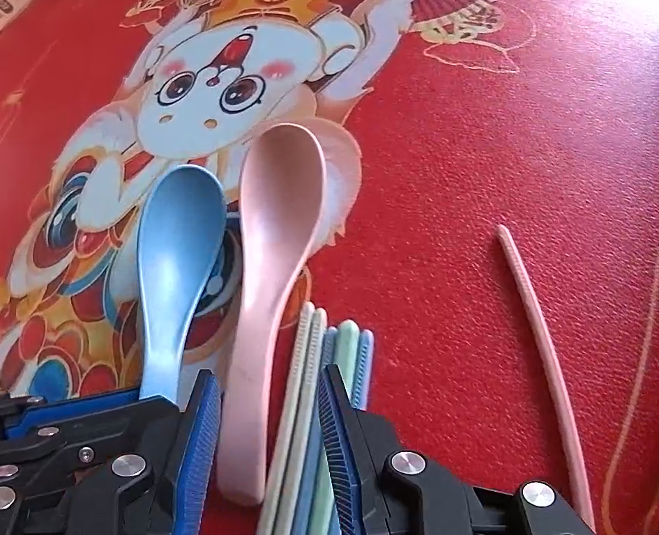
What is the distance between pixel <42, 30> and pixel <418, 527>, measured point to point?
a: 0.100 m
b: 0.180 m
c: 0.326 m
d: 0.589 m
d
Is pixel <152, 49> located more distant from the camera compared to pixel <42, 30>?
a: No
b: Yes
a
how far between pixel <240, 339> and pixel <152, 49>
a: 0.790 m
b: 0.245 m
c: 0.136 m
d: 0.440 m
b
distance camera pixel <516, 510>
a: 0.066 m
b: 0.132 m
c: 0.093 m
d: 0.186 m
a
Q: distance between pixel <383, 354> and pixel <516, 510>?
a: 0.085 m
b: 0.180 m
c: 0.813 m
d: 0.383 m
a
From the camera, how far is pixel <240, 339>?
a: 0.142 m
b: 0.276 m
a
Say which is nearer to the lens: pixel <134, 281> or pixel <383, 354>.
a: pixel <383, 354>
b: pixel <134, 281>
a
